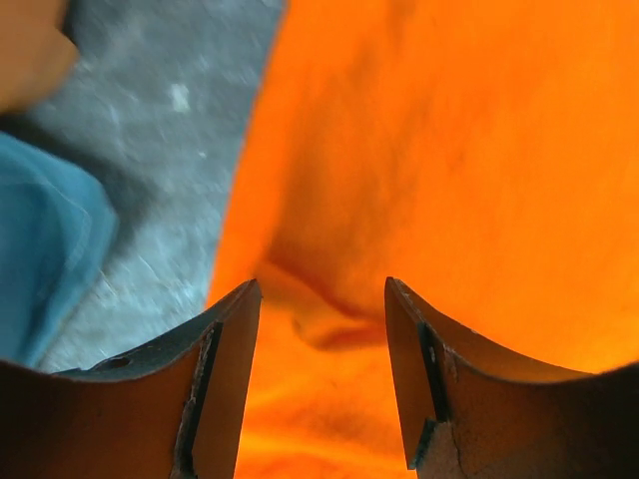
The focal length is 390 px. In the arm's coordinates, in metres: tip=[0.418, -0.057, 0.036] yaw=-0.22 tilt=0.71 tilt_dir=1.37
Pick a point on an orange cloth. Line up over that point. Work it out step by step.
Orange cloth: pixel (442, 145)
Spot straight below the gripper: (322, 275)
Offset right in the image ≈ 0.049 m
Offset up in the image ≈ 0.055 m
Image right, in the arm's axes = (cos(yaw), sin(yaw)) = (cos(-0.22), sin(-0.22)) = (0.976, -0.218)
Image up, in the arm's axes = (-sin(yaw), cos(yaw)) = (0.218, 0.976)
Move = offset right * image right + offset up * image up = 0.049 * (0.976, -0.218) + 0.055 * (0.218, 0.976) = (0.060, 0.043) m
Target = tip + move = (0.418, -0.057) + (0.060, 0.043) = (0.478, -0.014) m
Distance to move = sqrt(0.060^2 + 0.043^2) = 0.074 m
Lined up before the move (within 0.02 m)? 0.074 >= 0.02, so no
